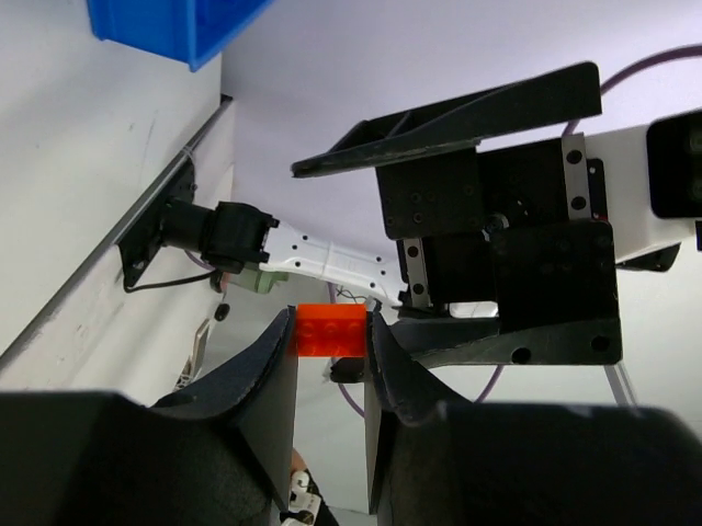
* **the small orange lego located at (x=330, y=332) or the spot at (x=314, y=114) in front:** The small orange lego located at (x=330, y=332)
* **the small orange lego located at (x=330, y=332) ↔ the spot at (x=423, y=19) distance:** 627 millimetres
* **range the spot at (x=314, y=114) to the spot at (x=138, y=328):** 450 millimetres
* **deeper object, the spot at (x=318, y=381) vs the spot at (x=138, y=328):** The spot at (x=318, y=381)
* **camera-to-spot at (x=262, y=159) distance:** 825 millimetres
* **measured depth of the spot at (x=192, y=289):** 840 millimetres
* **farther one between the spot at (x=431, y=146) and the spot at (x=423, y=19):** The spot at (x=423, y=19)
